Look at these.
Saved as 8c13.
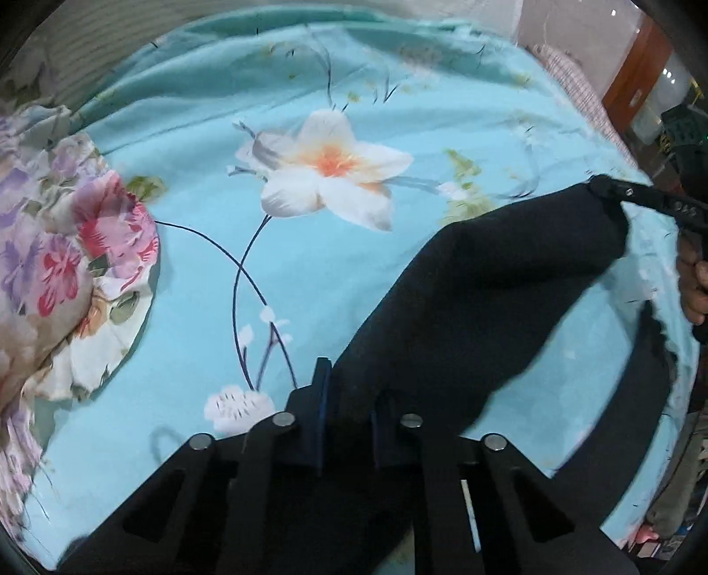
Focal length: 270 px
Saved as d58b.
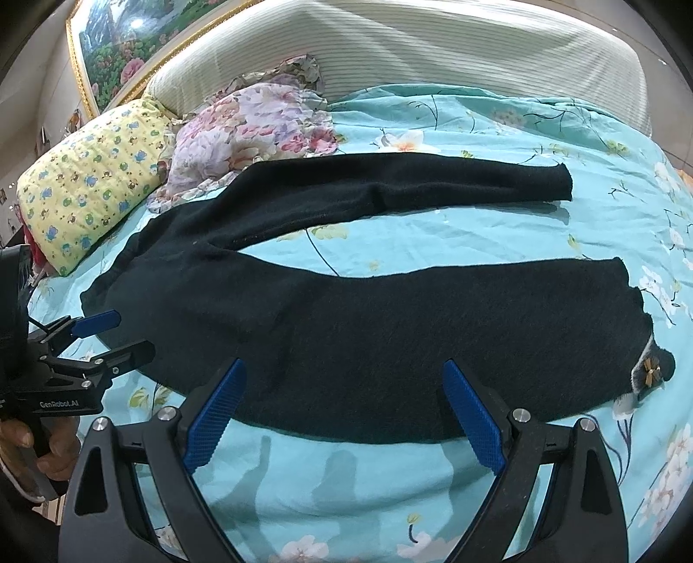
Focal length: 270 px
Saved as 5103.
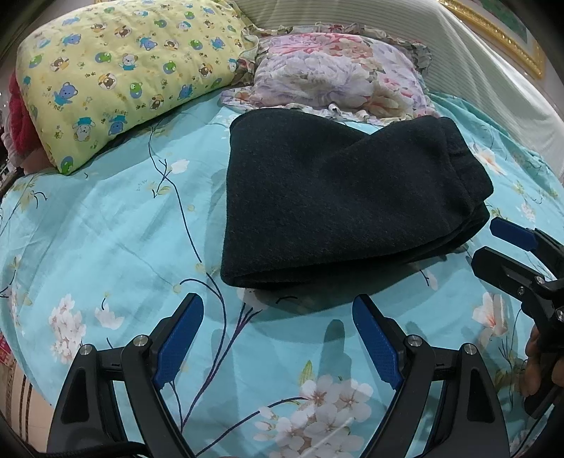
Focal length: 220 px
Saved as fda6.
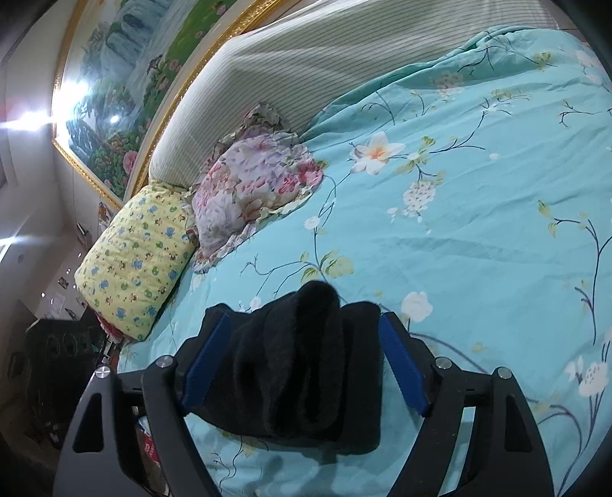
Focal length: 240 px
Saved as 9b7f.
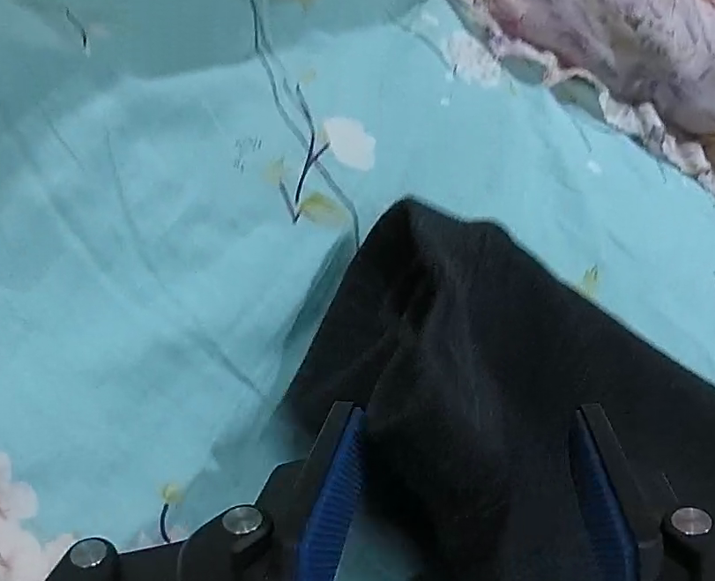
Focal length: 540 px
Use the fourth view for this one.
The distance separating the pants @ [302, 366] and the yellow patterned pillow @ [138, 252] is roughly 0.719 m.
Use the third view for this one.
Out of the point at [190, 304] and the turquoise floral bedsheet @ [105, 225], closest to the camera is the point at [190, 304].
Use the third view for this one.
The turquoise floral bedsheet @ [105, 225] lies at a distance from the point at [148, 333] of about 0.129 m.
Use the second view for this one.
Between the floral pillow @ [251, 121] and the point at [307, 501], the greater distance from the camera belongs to the floral pillow @ [251, 121].
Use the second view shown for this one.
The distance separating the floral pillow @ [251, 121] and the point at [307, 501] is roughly 0.571 m.
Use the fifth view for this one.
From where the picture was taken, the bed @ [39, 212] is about 0.158 m away.
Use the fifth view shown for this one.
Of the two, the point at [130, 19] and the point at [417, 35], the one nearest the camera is the point at [130, 19].
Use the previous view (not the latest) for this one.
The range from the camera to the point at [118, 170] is 1.019 m.
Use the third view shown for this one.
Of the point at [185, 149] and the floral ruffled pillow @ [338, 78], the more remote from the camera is the floral ruffled pillow @ [338, 78].
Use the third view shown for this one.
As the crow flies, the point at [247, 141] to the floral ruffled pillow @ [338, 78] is 0.308 m.
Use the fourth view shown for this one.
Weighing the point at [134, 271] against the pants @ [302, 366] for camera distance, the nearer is the pants @ [302, 366].
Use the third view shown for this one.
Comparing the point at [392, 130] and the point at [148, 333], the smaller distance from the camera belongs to the point at [148, 333].
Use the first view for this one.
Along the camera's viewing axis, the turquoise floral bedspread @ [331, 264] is 0.153 m out.
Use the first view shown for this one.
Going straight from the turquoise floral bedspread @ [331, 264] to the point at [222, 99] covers 0.162 m.
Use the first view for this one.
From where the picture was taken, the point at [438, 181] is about 0.184 m away.
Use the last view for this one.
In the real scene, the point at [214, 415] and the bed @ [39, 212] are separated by 0.088 m, point to point.
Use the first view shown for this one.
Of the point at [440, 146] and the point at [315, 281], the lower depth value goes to the point at [315, 281].
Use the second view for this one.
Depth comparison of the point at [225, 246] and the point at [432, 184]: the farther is the point at [225, 246].
